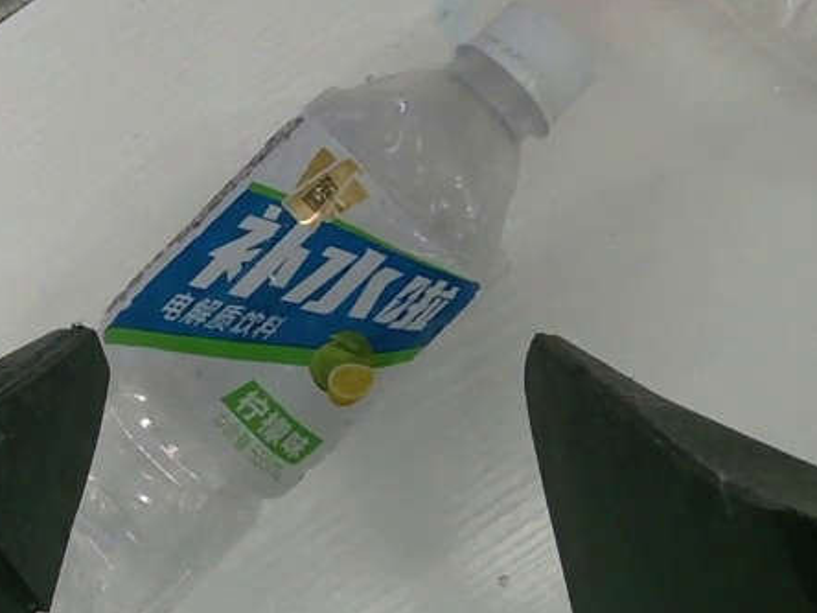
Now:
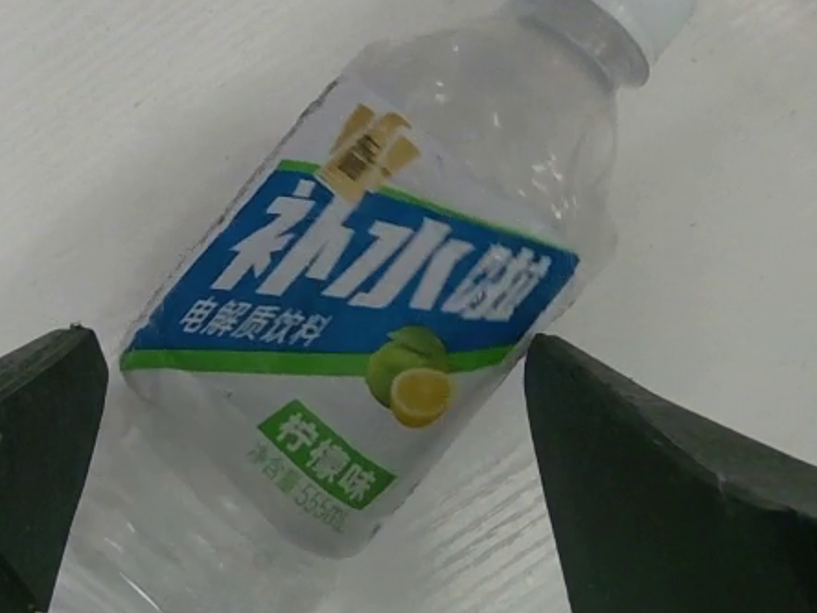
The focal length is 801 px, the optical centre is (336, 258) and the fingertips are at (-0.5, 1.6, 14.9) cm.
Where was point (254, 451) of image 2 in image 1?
[216, 418]
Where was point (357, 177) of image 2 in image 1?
[317, 209]
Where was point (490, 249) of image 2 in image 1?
[415, 278]
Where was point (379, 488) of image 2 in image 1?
[310, 449]
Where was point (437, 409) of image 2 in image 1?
[360, 394]
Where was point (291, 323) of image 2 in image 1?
[255, 320]
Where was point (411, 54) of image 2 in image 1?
[364, 107]
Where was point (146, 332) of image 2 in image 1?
[128, 313]
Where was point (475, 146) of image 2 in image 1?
[410, 190]
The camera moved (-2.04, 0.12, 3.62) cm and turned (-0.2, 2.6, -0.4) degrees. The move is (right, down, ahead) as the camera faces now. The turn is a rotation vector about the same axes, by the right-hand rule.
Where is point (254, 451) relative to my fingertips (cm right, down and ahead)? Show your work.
In image 1: (216, 418)
Lens distortion: small
With the camera's turn undone = (216, 418) rotated by (0.2, -2.6, 0.4) degrees = (178, 415)
Shift in x = 178 − 254 = -76 px
Pixels from centre = 178 − 336 = -158 px
Depth = (focal length × move right − pixels from centre × move ahead) / shift = (801 × (-2.04) − (-158) × 3.62) / (-76) = (-1634.04 − (-571.96)) / (-76) = -1062.08 / (-76) = 14.0 cm
Right of the camera = (x − centre x) × depth / focal length = (254 − 336) × 14.0 / 801 = -1.4 cm
Down from the camera = (y − centre y) × depth / focal length = (451 − 258) × 14.0 / 801 = 3.4 cm
From the fingertips = (right, down, depth) − fingertips = (-1.4, 3.4, 14.0) − (-0.5, 1.6, 14.9) = (-0.9, 1.8, -0.9) cm
Would closing now pinch that exact spot? yes
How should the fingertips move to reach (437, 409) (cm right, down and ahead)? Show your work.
In image 1: (360, 394)
Lens distortion: small
With the camera's turn undone = (360, 394) rotated by (0.2, -2.6, 0.4) degrees = (323, 391)
Shift in x = 323 − 437 = -114 px
Pixels from centre = 323 − 336 = -13 px
Depth = (focal length × move right − pixels from centre × move ahead) / shift = (801 × (-2.04) − (-13) × 3.62) / (-114) = (-1634.04 − (-47.06)) / (-114) = -1586.98 / (-114) = 13.9 cm
Right of the camera = (x − centre x) × depth / focal length = (437 − 336) × 13.9 / 801 = 1.8 cm
Down from the camera = (y − centre y) × depth / focal length = (409 − 258) × 13.9 / 801 = 2.6 cm
From the fingertips = (right, down, depth) − fingertips = (1.8, 2.6, 13.9) − (-0.5, 1.6, 14.9) = (2.3, 1.0, -1.0) cm
Would closing now pinch that exact spot? maybe
